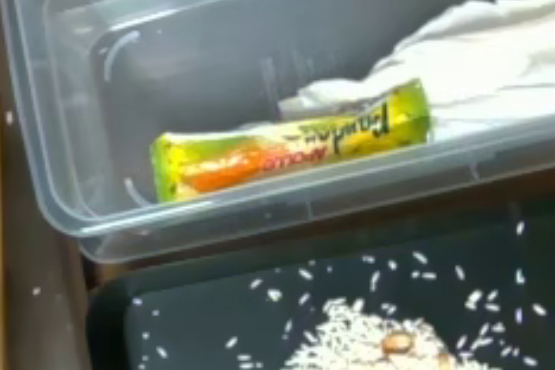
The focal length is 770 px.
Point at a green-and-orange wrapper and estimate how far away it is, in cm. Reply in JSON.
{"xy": [202, 162], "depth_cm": 37.1}
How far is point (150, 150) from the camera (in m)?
0.404
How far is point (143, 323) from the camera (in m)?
0.393
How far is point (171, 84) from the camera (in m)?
0.408
